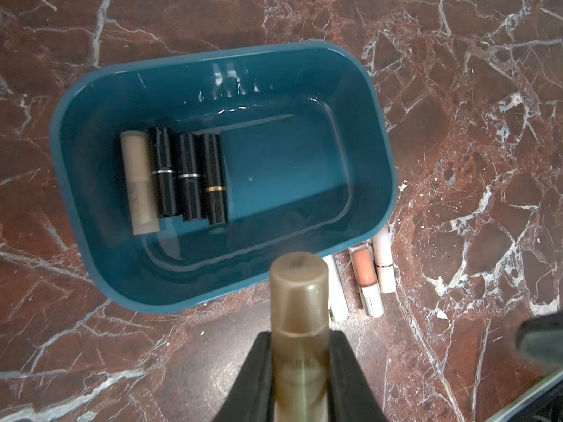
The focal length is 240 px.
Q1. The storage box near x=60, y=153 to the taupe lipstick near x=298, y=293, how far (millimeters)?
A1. 187 millimeters.

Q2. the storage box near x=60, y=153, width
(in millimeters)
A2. 170 millimeters.

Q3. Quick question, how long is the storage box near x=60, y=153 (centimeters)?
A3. 24.8 centimeters.

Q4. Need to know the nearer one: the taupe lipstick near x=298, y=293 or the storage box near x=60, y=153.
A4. The taupe lipstick.

